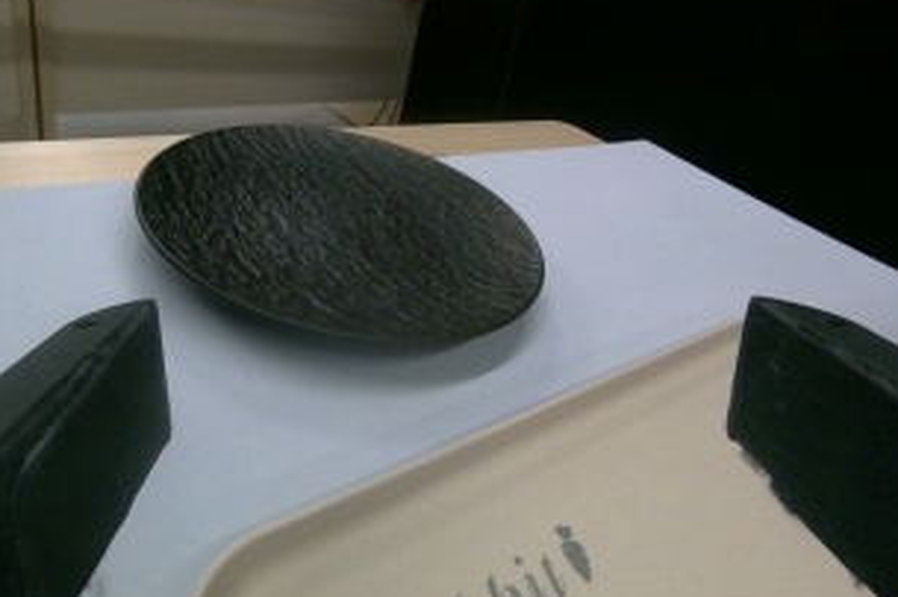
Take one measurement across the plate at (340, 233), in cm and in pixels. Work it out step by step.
Physical size ≈ 20.0 cm
Opposite edges: (136, 183), (539, 284)
Apparent size = √((539 - 136)² + (284 - 183)²) = 415 px
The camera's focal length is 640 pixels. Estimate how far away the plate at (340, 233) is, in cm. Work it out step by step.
Distance = focal length · physical size / apparent size = 640 · 20.0 / 415 = 30.8 cm
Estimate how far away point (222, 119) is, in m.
1.650
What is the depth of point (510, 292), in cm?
30.7
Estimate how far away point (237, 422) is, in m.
0.229
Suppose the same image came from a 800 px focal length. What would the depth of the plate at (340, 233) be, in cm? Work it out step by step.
Distance = focal length · physical size / apparent size = 800 · 20.0 / 415 = 38.6 cm
